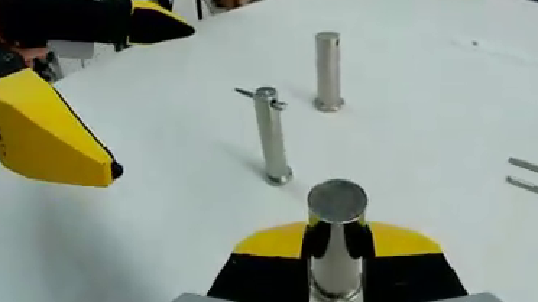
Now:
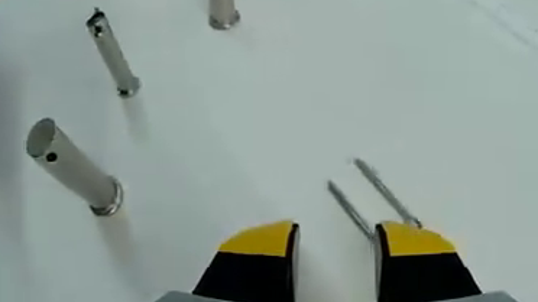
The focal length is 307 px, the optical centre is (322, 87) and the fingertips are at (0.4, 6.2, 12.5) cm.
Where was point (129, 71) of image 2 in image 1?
[282, 158]
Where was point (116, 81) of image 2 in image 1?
[268, 168]
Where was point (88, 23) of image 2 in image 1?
[257, 97]
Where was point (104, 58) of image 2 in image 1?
[262, 141]
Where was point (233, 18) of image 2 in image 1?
[339, 100]
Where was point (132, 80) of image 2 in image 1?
[284, 167]
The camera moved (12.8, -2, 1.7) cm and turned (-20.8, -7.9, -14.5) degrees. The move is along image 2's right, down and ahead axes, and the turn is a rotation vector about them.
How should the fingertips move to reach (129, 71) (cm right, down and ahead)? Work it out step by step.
Same point in image 1: (282, 158)
Lens distortion: too large to triangulate
Depth by eye ≈ 17.4 cm
Right of the camera ≈ -12.8 cm
Down from the camera ≈ -1.0 cm
Offset = (right, down, depth) − fingertips = (-12.8, -1.0, 17.4) − (0.4, 6.2, 12.5) = (-13.2, -7.2, 4.9) cm
Is that point where the fingertips would close? no
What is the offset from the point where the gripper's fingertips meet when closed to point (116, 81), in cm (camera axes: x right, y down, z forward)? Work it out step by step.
Same point in image 1: (268, 168)
Lens distortion: too large to triangulate
Depth by eye ≈ 17.1 cm
Right of the camera ≈ -13.7 cm
Down from the camera ≈ -0.4 cm
Offset = (right, down, depth) − fingertips = (-13.7, -0.4, 17.1) − (0.4, 6.2, 12.5) = (-14.1, -6.6, 4.6) cm
Is that point where the fingertips would close? no
